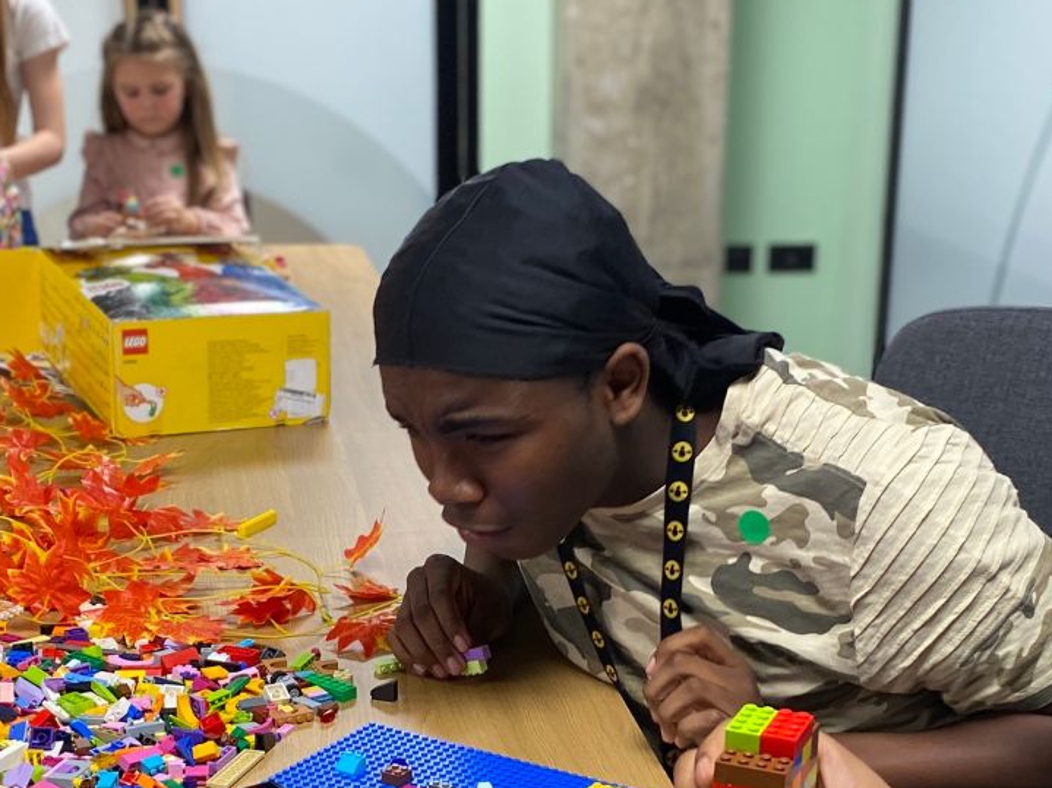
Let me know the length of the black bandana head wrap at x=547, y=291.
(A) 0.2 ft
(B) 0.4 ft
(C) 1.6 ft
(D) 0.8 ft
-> (D)
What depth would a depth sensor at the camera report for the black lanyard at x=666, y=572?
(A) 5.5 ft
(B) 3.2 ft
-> (A)
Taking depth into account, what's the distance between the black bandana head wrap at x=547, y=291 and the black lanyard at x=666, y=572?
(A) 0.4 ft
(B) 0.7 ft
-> (B)
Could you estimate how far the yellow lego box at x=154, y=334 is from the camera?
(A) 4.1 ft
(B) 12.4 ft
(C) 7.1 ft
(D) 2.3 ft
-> (C)
